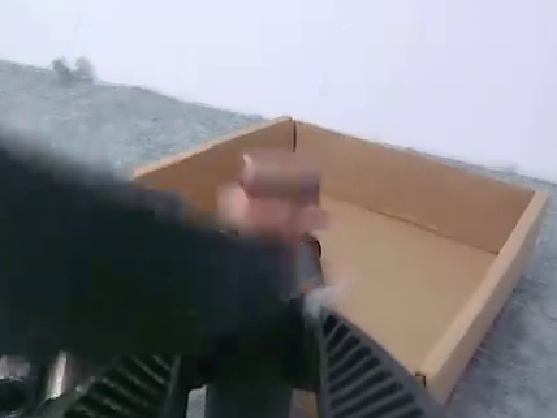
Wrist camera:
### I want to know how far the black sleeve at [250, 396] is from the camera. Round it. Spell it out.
Twelve centimetres.

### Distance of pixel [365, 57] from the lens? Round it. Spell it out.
Forty-two centimetres.

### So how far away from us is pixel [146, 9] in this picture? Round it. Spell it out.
Forty-seven centimetres.

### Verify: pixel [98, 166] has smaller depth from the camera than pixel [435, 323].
No.

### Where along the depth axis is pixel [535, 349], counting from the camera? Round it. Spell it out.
Twenty-four centimetres.

